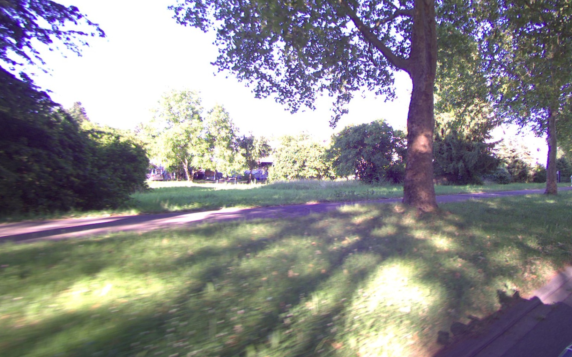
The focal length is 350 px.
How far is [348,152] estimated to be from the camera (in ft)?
113

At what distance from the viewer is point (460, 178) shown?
4469cm

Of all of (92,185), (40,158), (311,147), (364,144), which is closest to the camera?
(40,158)

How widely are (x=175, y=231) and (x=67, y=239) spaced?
1.70 metres

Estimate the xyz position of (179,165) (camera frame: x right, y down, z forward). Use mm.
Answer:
(-17555, -2104, 58071)

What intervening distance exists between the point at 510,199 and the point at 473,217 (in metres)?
8.41

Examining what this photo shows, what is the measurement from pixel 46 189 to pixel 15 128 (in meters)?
1.99

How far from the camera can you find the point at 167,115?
4585 centimetres

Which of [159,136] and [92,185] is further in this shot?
[159,136]

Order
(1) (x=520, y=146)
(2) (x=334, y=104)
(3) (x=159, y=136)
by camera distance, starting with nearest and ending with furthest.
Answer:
(2) (x=334, y=104) < (3) (x=159, y=136) < (1) (x=520, y=146)

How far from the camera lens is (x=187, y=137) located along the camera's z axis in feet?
170

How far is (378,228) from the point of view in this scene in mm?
7472

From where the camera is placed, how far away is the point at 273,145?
56.3m

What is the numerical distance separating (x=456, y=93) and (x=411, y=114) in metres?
16.4

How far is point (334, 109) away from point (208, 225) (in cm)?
1083

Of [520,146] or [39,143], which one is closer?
[39,143]

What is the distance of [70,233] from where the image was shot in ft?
22.4

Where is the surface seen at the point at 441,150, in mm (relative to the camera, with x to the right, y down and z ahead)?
(20617, -3642, 45206)

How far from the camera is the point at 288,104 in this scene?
16.0 m

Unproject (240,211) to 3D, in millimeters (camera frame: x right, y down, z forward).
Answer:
(-1373, 964, 10517)

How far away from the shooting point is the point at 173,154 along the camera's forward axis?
169 ft

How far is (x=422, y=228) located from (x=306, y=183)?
2364 centimetres
